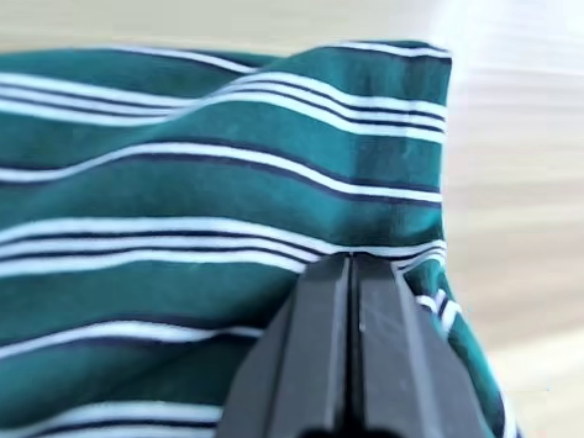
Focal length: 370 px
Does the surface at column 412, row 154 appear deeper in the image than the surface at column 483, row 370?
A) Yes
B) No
A
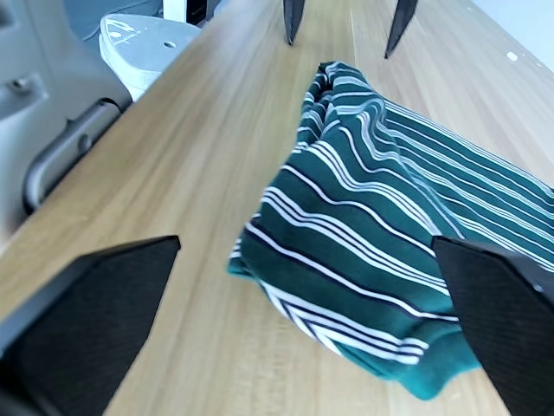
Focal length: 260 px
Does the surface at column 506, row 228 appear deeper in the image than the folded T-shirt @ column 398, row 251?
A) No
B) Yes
B
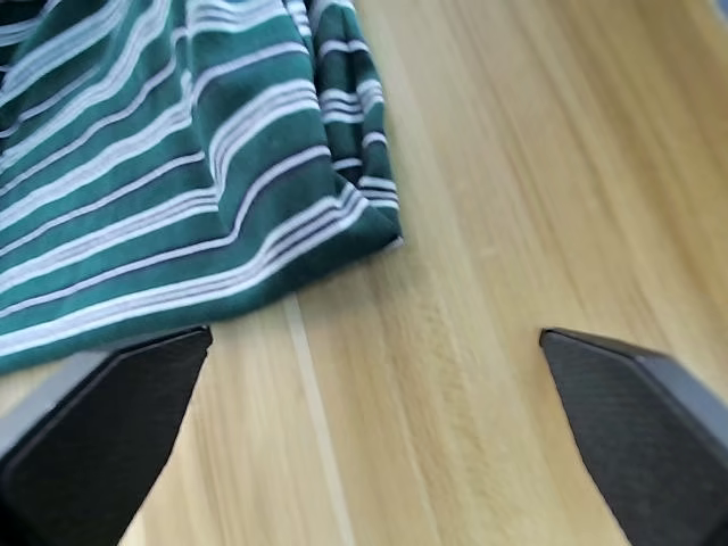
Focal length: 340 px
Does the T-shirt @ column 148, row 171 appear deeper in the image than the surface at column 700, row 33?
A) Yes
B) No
A
